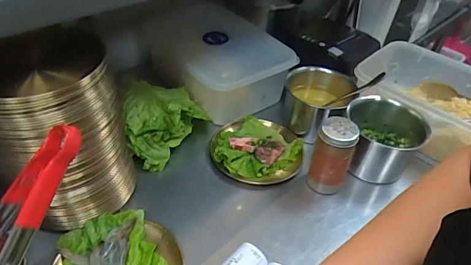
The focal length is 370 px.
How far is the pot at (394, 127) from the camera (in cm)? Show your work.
Opposite edges: (378, 95), (378, 184)
Actual span ~ 15.7 cm
Span in pixels = 184 - 95 = 89 px
Distance = focal length * actual span / span in pixels = 370 * 15.7 / 89 = 65.3 cm
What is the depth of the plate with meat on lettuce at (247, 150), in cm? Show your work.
Opposite edges: (209, 150), (303, 150)
Actual span ~ 17.2 cm
Span in pixels = 303 - 209 = 94 px
Distance = focal length * actual span / span in pixels = 370 * 17.2 / 94 = 67.7 cm
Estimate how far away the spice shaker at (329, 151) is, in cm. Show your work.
Opposite edges: (342, 116), (321, 194)
Actual span ~ 12.8 cm
Span in pixels = sqrt((342 - 321)**2 + (194 - 116)**2) = 81 px
Distance = focal length * actual span / span in pixels = 370 * 12.8 / 81 = 58.5 cm
